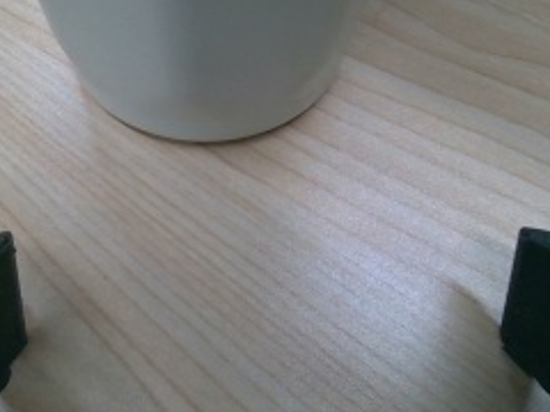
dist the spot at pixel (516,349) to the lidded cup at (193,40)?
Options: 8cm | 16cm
8cm
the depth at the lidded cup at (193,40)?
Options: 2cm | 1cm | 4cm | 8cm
8cm
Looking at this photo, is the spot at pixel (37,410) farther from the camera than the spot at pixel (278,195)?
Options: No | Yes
No
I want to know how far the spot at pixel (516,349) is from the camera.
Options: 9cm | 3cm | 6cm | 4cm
9cm
